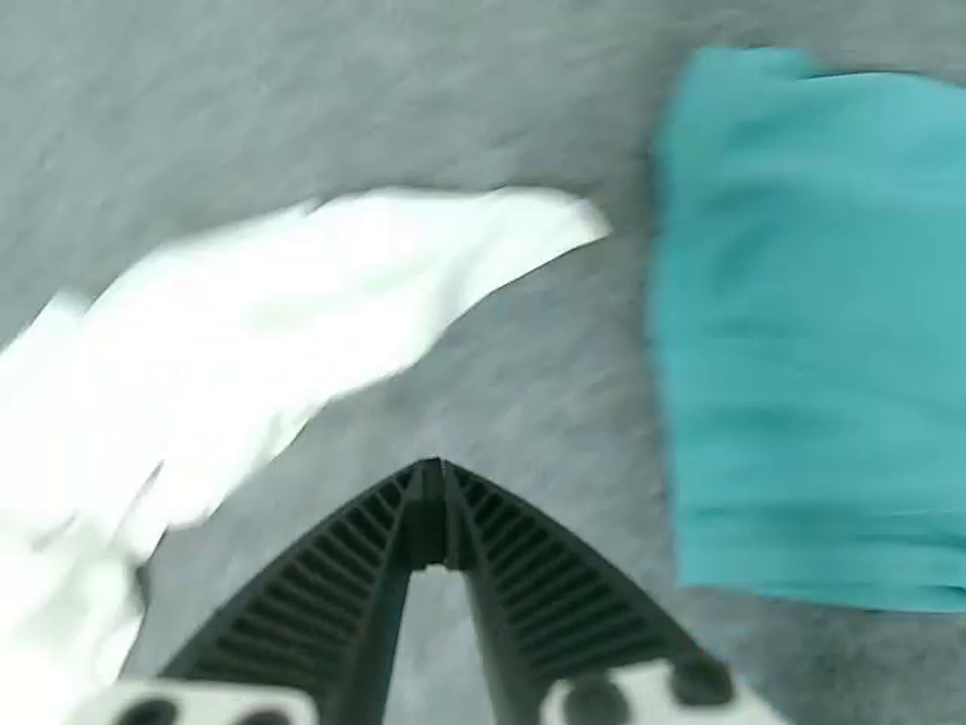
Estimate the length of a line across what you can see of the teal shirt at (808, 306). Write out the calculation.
True size ~ 21.1 cm
Endpoints: (808, 59), (808, 600)
Size in pixels = 600 - 59 = 541 px
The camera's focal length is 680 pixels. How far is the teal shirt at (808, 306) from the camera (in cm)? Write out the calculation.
Distance = focal length * true size / size in pixels = 680 * 21.1 / 541 = 26.5 cm
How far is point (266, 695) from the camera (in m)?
0.073
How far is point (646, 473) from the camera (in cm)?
27.6
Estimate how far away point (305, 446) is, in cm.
29.7
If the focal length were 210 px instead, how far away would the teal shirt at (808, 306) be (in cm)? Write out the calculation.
Distance = focal length * true size / size in pixels = 210 * 21.1 / 541 = 8.2 cm
